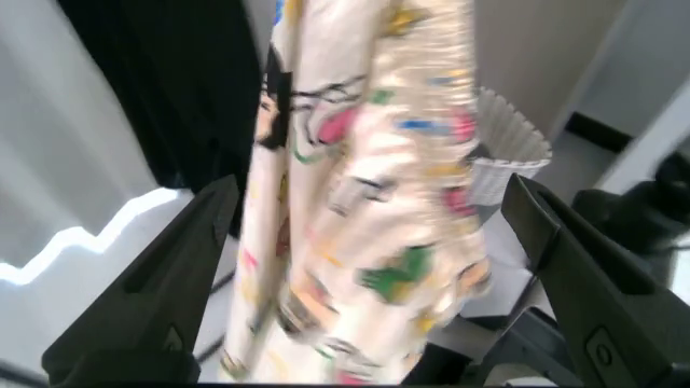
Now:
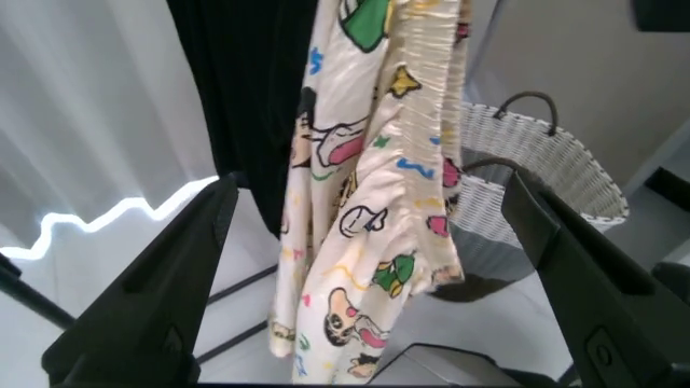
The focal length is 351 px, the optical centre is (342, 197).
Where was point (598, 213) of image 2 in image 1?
[527, 159]
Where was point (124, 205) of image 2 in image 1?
[58, 242]
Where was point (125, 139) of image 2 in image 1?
[43, 168]
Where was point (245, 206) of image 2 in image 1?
hidden
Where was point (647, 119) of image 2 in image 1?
[556, 68]
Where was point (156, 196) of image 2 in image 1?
[95, 222]
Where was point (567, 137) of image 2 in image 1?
[490, 94]
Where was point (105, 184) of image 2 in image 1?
[29, 222]
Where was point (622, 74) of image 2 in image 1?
[529, 31]
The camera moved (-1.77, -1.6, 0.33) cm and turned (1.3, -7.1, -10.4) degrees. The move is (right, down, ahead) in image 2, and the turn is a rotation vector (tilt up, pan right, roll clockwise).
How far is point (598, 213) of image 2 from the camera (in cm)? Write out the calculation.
Same point in image 1: (527, 159)
Lens distortion: small
Without the rotation = (527, 159) rotated by (-1.3, 7.1, 10.4) degrees = (590, 205)
Parallax in x = 590 − 598 = -8 px, too small to triangulate
Estimated depth ≈ 73.5 cm
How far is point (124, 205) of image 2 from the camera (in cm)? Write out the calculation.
Same point in image 1: (58, 242)
Lens distortion: small
Without the rotation = (58, 242) rotated by (-1.3, 7.1, 10.4) degrees = (120, 202)
Parallax in x = 120 − 124 = -4 px, too small to triangulate
Estimated depth ≈ 108.2 cm
